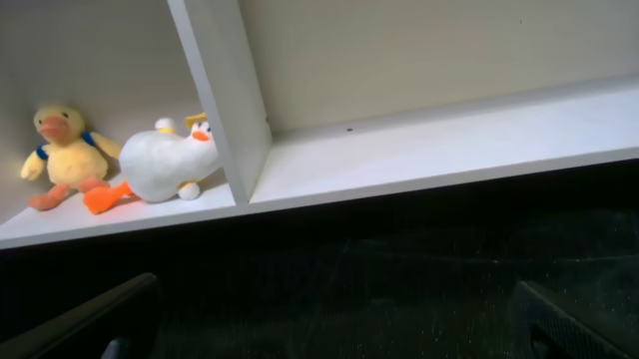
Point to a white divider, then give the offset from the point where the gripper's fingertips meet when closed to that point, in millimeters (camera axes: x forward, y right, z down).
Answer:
(225, 100), offset (199, -85, -110)

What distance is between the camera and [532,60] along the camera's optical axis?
0.45 m

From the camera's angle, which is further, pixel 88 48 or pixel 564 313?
pixel 88 48

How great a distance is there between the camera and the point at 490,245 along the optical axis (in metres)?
0.33

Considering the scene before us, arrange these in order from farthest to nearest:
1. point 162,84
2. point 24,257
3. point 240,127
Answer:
point 24,257
point 162,84
point 240,127

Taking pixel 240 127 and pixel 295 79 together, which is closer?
pixel 240 127

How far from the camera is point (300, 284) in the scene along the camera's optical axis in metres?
0.34

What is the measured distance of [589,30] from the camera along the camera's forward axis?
427 mm

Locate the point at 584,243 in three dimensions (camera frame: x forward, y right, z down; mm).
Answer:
(313, 258, 59)

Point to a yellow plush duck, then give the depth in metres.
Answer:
(61, 150), 0.412 metres

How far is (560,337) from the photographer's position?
0.07 meters

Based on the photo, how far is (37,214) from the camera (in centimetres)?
39.4

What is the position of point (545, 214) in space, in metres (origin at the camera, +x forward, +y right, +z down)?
(0.357, 0.251, 0.035)

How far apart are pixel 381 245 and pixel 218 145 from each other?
8.08 inches

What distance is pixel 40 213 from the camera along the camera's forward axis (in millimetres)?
395

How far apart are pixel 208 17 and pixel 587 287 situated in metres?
0.40

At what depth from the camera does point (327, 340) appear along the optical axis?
27.7 centimetres

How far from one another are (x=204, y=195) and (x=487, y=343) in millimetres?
292

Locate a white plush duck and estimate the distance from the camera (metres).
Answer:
(164, 164), 0.329 metres

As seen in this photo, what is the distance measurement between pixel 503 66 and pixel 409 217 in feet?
0.84
